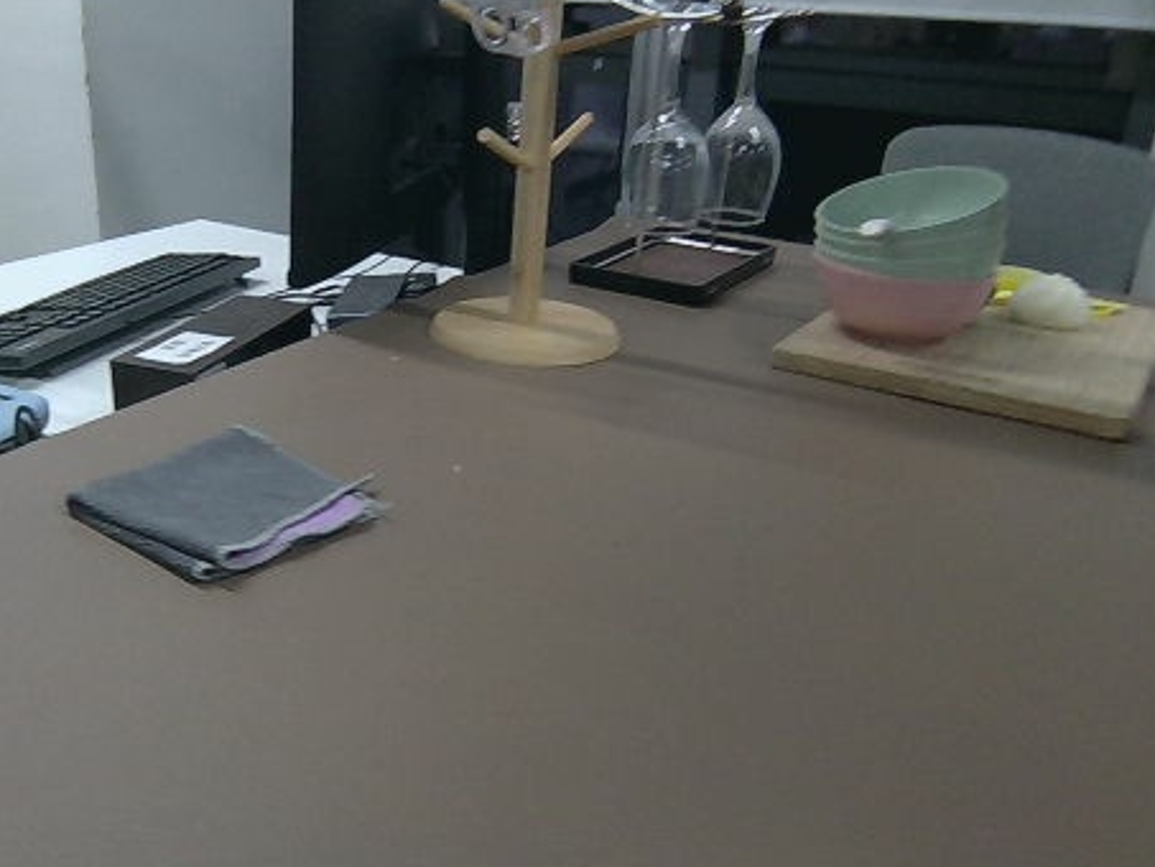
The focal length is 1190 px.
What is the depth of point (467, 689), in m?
0.492
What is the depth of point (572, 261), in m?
1.110
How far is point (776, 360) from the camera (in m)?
0.893
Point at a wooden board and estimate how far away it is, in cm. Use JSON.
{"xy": [1072, 381], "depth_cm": 83.6}
